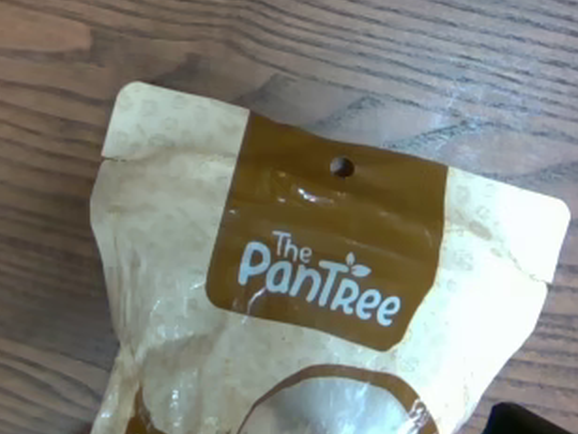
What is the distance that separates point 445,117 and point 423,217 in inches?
1.51

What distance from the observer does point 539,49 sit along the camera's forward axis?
0.714 ft

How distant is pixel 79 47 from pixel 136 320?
100 millimetres

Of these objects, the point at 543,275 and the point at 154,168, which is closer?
the point at 154,168

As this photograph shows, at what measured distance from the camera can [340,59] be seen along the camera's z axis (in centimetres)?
21.5

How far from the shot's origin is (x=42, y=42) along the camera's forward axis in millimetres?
209

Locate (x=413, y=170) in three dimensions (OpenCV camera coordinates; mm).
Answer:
(40, -15, 211)

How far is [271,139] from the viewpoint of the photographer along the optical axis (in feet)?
0.654

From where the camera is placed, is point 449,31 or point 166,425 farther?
point 449,31

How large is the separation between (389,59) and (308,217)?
0.213ft

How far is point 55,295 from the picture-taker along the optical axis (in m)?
0.220

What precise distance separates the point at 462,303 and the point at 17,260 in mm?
158

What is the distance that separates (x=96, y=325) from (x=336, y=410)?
9.2 centimetres

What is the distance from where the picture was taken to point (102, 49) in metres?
0.211

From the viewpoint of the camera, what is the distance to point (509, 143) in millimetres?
221

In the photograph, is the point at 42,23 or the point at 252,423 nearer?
the point at 252,423

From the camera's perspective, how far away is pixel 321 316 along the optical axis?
190 mm

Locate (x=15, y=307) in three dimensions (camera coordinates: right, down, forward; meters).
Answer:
(-0.105, 0.035, 0.221)

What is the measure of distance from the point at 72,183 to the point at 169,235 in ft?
0.187

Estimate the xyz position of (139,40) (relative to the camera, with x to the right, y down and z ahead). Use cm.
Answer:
(-5.3, -6.3, 21.1)

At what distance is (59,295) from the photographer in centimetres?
22.1
